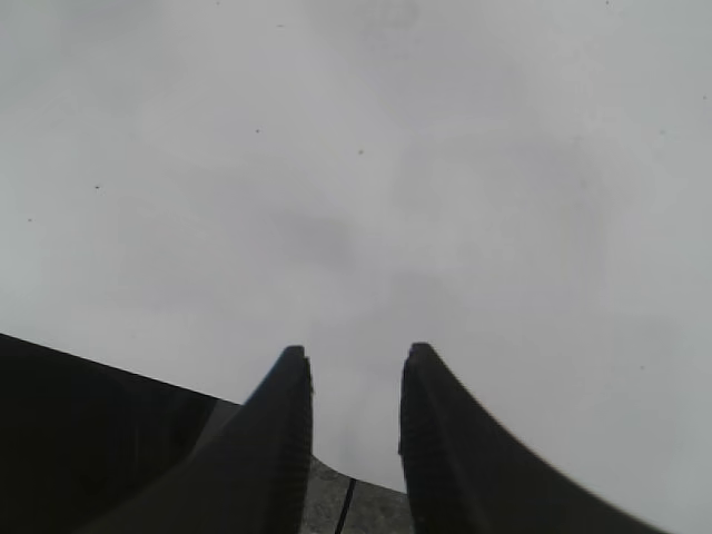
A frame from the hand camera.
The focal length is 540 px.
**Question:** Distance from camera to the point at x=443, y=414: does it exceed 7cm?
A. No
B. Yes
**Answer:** B. Yes

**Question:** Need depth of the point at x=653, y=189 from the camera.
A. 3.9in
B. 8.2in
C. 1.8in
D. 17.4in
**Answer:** B. 8.2in

